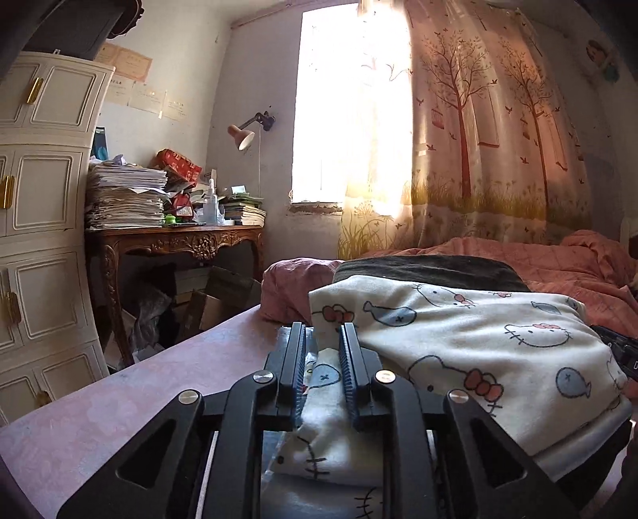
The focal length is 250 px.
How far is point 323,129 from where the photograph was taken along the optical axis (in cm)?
117.5

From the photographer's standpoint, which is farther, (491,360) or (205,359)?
(205,359)

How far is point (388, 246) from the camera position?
42.62 inches

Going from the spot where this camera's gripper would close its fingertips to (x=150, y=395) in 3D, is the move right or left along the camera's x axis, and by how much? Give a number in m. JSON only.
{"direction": "left", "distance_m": 0.224}

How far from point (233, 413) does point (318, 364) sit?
0.055m

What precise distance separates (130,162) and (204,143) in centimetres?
62.1

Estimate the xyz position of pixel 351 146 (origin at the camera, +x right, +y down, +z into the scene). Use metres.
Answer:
(0.164, -0.579, 1.078)

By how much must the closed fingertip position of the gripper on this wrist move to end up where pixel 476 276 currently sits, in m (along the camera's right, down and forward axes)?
(0.163, -0.024, 0.083)

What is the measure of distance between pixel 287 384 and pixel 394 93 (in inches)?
51.32

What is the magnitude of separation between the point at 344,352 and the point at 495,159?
1.242 metres

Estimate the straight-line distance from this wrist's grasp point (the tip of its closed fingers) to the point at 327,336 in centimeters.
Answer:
0.8

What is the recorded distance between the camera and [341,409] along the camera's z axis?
0.264ft

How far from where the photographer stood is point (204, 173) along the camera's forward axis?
1.457 meters

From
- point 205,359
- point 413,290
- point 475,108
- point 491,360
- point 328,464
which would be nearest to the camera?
point 328,464

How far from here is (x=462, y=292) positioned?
149mm

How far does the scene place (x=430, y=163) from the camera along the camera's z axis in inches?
38.23

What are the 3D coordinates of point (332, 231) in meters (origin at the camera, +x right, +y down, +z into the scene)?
(0.074, -0.178, 1.226)

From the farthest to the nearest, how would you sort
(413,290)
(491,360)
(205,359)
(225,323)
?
(225,323) > (205,359) > (413,290) > (491,360)

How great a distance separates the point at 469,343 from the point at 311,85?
1529 mm

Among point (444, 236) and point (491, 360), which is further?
point (444, 236)

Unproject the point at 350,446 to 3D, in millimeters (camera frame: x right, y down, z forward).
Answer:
(11, 61, 66)

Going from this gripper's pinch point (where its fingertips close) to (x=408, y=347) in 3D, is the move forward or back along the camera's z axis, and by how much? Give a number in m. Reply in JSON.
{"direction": "back", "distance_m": 0.021}

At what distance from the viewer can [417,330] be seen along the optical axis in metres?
0.121

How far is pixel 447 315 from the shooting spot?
0.127m

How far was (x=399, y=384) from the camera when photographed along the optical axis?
0.073m

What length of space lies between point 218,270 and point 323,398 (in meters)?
1.043

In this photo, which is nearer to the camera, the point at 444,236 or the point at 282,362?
the point at 282,362
